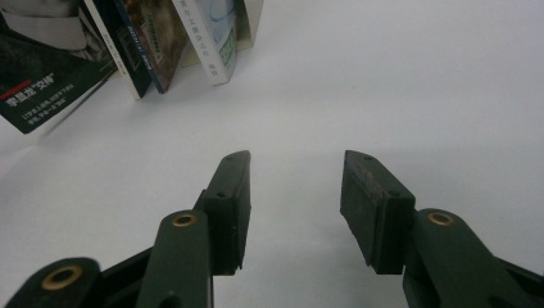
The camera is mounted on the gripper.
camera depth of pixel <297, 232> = 0.132 metres
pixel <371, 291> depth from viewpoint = 0.106 metres
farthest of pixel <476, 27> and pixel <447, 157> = pixel <476, 27>
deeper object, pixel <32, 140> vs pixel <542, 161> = pixel <32, 140>
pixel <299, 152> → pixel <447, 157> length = 0.075 metres
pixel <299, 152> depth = 0.165 metres
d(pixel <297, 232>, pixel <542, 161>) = 0.109 metres
